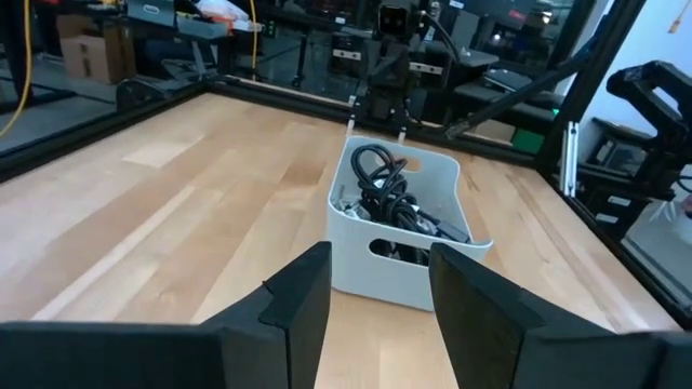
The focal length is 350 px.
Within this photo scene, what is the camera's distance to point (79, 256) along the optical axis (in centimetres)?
29.0

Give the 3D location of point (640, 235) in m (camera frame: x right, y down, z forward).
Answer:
(2.025, 0.263, 2.403)

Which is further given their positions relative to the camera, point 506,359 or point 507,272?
point 507,272

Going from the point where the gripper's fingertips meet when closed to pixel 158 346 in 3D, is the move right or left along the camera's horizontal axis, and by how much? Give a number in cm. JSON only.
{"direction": "left", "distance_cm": 2.9}

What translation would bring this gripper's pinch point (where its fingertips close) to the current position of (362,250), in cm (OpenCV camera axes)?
(0.1, 2.4, 17.8)

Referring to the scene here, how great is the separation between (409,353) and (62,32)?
13.822 feet

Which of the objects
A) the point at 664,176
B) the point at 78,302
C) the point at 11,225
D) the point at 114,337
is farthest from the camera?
the point at 664,176

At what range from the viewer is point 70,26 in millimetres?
3118

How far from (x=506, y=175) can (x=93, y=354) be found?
724mm

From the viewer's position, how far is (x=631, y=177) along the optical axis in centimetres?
74.1

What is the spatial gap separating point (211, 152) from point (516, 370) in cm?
50.7

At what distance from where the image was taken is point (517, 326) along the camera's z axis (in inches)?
2.35

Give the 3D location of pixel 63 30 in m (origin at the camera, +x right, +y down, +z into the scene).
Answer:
(-2.580, -1.504, 3.128)

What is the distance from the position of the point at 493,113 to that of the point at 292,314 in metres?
0.738

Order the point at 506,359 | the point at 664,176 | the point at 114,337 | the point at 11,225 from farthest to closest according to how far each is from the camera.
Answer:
the point at 664,176
the point at 11,225
the point at 506,359
the point at 114,337

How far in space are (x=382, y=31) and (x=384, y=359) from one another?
457 mm

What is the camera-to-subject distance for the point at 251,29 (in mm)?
2266

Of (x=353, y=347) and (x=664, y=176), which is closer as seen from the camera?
(x=353, y=347)

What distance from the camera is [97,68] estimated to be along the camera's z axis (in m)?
3.238

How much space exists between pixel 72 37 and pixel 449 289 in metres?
4.226

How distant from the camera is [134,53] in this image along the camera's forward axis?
3209 millimetres

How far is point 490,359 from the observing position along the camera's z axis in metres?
0.069

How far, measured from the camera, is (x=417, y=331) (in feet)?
0.962

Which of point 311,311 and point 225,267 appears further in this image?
point 225,267

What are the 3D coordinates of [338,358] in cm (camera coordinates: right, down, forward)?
(-0.7, 11.9, 25.7)

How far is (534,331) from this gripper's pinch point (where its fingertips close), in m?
0.056

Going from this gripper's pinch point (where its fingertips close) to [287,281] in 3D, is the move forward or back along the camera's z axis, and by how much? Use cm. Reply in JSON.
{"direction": "back", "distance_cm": 3.4}
